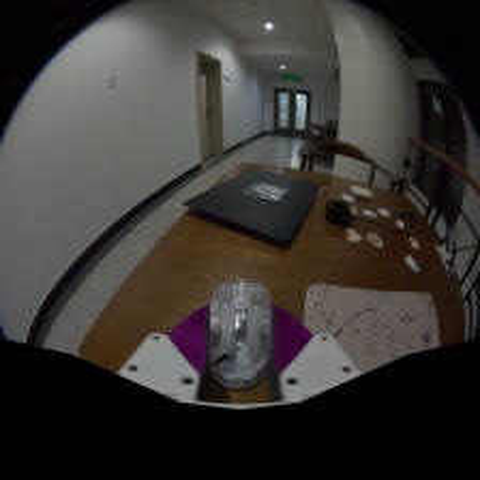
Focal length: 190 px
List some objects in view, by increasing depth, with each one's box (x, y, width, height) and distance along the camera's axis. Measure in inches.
- black power adapter: [326, 199, 25, 26]; 13.1 in
- black laptop: [184, 171, 140, 73]; 15.0 in
- wooden chair: [302, 139, 101, 52]; 41.6 in
- glass double door: [274, 88, 37, 49]; 200.4 in

